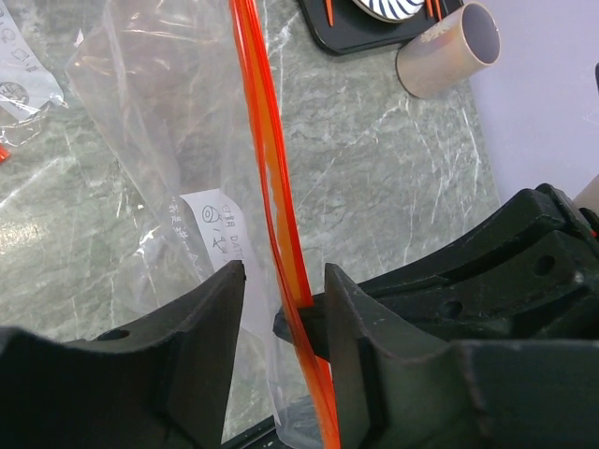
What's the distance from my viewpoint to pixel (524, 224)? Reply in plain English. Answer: From where the picture was taken, pixel (524, 224) is about 12.8 centimeters away.
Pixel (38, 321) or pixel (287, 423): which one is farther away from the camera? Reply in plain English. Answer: Of pixel (38, 321) and pixel (287, 423), the one farther from the camera is pixel (287, 423).
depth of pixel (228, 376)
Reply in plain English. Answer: Pixel (228, 376) appears at a camera distance of 11.9 centimeters.
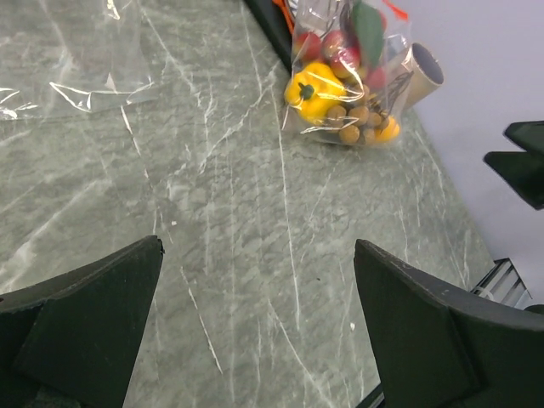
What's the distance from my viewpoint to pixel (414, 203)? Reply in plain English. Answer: From where the picture was taken, pixel (414, 203) is about 57.7 centimeters away.
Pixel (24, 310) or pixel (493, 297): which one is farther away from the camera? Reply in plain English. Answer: Of pixel (24, 310) and pixel (493, 297), the one farther from the camera is pixel (493, 297).
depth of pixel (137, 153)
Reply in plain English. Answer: Pixel (137, 153) appears at a camera distance of 33.4 centimeters.
